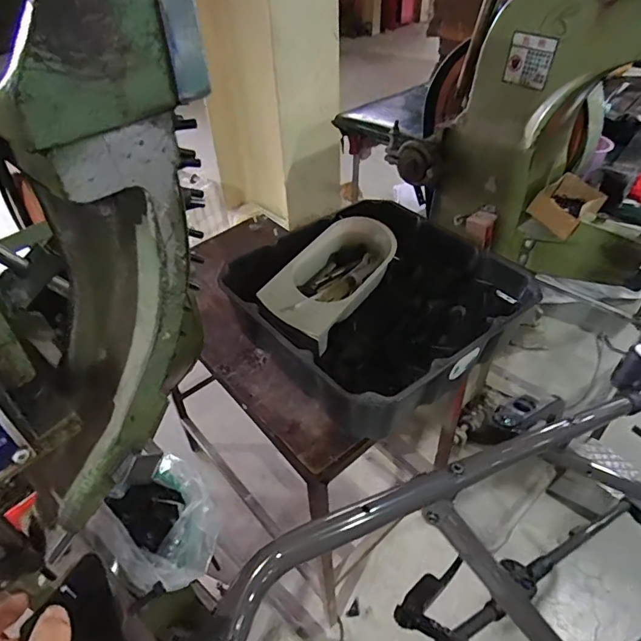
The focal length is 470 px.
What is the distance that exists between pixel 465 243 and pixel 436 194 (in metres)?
0.145

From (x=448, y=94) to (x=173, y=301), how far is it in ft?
3.620

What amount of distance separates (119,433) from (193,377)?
4.007ft

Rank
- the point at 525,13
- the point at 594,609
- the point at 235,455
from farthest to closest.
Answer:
the point at 235,455
the point at 594,609
the point at 525,13

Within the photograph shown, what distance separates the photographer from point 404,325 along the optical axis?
2.851ft

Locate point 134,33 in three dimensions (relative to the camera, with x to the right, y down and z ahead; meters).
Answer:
(-0.063, -0.097, 0.161)

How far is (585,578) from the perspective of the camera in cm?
125.2

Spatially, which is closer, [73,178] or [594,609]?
[73,178]

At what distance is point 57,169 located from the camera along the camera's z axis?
0.163 m

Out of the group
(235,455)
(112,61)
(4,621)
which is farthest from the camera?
(235,455)

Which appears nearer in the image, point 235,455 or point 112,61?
point 112,61

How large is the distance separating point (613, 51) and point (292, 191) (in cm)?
134.2

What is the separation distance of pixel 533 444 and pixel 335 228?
25.82 inches

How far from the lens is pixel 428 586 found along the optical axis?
59.9 cm

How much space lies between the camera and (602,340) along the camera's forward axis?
1934 millimetres

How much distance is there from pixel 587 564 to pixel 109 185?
1.519 meters

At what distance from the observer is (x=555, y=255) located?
95.6cm

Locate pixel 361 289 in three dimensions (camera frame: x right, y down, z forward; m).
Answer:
(0.074, -0.056, 0.857)

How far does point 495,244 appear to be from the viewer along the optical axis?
98.7 cm

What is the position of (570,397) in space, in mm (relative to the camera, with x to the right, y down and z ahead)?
(904, 277, 1713)

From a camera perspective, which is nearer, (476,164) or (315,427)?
(315,427)

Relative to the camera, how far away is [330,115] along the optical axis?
1722 millimetres

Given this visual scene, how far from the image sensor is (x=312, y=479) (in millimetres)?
745
